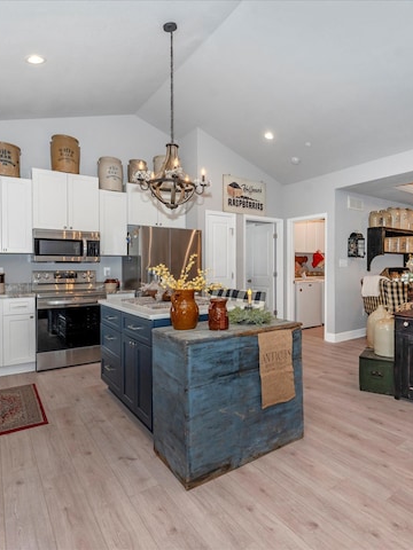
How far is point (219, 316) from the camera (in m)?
2.13
